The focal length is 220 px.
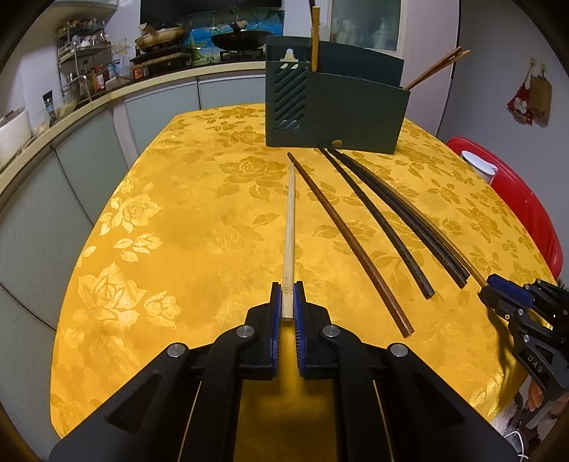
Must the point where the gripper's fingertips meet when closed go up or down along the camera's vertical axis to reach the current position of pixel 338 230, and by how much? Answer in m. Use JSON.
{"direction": "up", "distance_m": 0.040}

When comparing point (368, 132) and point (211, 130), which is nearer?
point (368, 132)

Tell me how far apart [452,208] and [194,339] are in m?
0.313

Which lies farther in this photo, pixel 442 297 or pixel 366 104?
pixel 366 104

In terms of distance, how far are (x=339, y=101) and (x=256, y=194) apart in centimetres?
17.3

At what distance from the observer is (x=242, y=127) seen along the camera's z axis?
35.8 centimetres

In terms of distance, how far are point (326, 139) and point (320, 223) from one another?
166mm

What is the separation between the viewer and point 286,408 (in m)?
0.093

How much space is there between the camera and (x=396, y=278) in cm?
15.3

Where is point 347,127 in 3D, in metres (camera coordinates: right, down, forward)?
(0.090, -0.155, 0.277)

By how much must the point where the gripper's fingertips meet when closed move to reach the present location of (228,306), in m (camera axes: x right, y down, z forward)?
(-0.036, 0.012, 0.006)

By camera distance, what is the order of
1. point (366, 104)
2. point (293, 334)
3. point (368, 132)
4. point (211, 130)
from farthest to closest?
point (211, 130), point (368, 132), point (366, 104), point (293, 334)

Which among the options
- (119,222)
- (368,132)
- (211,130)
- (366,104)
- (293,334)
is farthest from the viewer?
(211,130)

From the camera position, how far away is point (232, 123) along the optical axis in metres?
0.373

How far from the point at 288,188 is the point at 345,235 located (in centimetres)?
8.1

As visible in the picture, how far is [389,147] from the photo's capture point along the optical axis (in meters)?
0.301

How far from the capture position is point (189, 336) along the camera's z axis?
0.120 metres

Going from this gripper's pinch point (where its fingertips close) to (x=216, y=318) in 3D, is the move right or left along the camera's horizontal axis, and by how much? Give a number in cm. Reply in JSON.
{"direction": "left", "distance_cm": 4.4}

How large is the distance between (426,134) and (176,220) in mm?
582

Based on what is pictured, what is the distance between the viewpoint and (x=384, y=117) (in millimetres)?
262

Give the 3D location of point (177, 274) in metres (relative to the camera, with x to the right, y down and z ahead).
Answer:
(-0.081, 0.029, 0.150)

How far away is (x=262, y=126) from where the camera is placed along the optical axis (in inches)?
14.11

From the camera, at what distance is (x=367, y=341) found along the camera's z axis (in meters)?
0.121

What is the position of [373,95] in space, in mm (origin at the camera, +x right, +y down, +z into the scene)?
(123, -192, 237)

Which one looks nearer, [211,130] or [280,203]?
[280,203]

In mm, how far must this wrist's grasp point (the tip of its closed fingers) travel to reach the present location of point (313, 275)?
33

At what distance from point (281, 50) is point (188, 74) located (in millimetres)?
704
